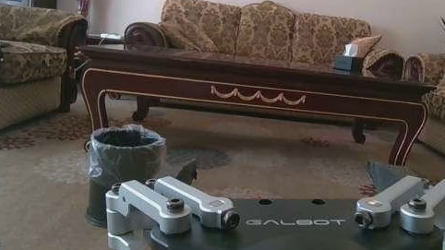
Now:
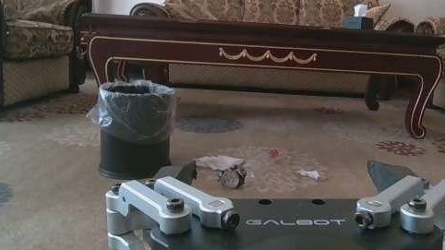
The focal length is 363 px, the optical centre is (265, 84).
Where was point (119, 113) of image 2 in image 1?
[109, 165]
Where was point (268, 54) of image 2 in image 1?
[258, 94]
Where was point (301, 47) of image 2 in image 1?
[291, 89]
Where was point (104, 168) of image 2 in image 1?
[92, 216]
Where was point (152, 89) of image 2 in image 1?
[143, 135]
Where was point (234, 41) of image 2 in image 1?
[227, 79]
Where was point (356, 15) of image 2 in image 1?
[347, 54]
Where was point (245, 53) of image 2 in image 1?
[236, 91]
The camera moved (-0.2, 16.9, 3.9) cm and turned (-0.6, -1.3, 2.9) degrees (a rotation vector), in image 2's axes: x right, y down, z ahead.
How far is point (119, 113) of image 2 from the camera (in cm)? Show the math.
In image 1: (109, 165)
Lens distortion: small
Corrected for the turn = (109, 165) rotated by (0.6, 1.3, -2.9) degrees = (123, 168)
Shift in y = 168 - 113 = 55 px
Pixels from centre = 168 - 84 = 84 px
Depth = (focal length * move down - pixels from centre * move ahead) / shift = (363 * 16.9 - 84 * 3.9) / 55 = (6134.7 - 327.6) / 55 = 5807.1 / 55 = 105.6 cm
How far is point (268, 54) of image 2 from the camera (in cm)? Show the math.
In image 1: (258, 94)
Lens distortion: small
Corrected for the turn = (258, 94) rotated by (0.6, 1.3, -2.9) degrees = (267, 90)
Shift in y = 90 - 54 = 36 px
Pixels from centre = 90 - 84 = 6 px
Depth = (focal length * move down - pixels from centre * move ahead) / shift = (363 * 16.9 - 6 * 3.9) / 36 = (6134.7 - 23.4) / 36 = 6111.3 / 36 = 169.8 cm
